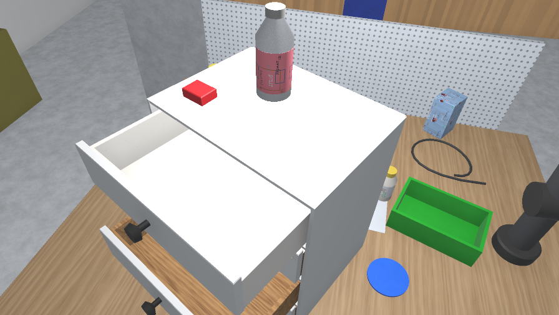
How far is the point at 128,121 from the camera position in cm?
220.9

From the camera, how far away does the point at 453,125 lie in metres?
1.156

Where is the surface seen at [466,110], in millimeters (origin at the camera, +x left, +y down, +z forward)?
(-733, -182, 1418)

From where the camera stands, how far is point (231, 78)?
656mm

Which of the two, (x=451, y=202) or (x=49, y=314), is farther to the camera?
(x=451, y=202)

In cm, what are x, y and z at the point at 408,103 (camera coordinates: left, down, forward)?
(-52.3, -21.8, 145.9)

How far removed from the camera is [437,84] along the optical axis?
1.375 m

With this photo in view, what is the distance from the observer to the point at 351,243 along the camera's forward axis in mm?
729

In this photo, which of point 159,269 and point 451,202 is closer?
point 159,269

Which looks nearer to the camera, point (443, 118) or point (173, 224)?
point (173, 224)

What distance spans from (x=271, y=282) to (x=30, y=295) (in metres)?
0.504

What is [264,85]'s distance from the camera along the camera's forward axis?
1.935ft

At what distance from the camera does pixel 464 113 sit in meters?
1.427

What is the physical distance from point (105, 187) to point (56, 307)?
0.363 meters

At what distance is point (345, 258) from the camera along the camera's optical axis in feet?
2.472

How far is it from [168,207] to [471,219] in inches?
28.84

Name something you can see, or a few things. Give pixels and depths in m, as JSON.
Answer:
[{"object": "box", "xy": [444, 112], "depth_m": 1.083}, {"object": "block", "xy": [199, 92], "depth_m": 0.587}, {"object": "bottle", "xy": [274, 55], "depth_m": 0.547}]

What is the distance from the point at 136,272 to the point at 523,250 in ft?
2.674
